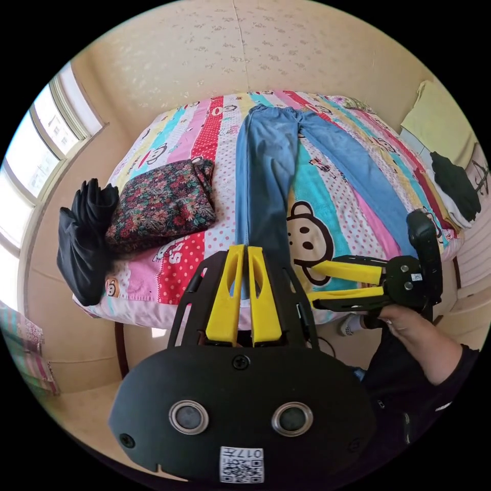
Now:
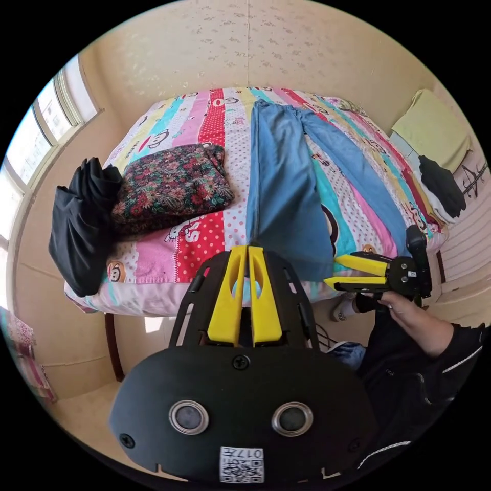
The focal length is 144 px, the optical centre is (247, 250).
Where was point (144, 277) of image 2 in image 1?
[134, 294]
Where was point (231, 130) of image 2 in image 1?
[224, 140]
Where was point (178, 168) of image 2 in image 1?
[165, 187]
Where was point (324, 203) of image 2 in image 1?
[318, 216]
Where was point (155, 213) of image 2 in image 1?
[141, 235]
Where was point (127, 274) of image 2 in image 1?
[121, 291]
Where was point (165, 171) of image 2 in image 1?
[154, 191]
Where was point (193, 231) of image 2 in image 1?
[176, 252]
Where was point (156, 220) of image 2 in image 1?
[145, 241]
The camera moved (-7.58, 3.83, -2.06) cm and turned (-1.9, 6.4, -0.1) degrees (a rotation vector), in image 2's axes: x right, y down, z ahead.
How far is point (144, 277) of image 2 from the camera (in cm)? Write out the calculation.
Match in image 1: (134, 294)
Lens distortion: too large to triangulate
Depth ≈ 27.3 cm
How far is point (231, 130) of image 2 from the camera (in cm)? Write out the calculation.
Match in image 1: (224, 140)
Lens distortion: too large to triangulate
Depth ≈ 45.7 cm
